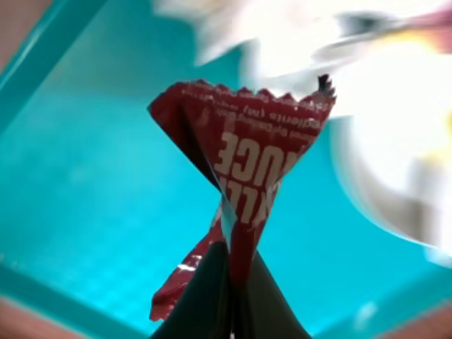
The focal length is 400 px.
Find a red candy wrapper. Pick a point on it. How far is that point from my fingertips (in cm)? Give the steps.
Where the fingertips would meet: at (229, 261), depth ≈ 9.5 cm
Red candy wrapper: at (244, 132), depth ≈ 7.8 cm
Ahead = object depth - fingertip depth = 7.8 - 9.5 = -1.7 cm
Right of the fingertips ≈ 0.3 cm
Down from the fingertips ≈ -3.1 cm
Total distance = √(ahead² + right² + down²) = √((-1.7)² + 0.3² + (-3.1)²) = 3.5 cm
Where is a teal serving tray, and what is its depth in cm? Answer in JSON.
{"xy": [65, 204], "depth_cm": 24.5}
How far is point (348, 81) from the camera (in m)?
0.165
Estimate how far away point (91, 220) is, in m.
0.251
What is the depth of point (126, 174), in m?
0.233
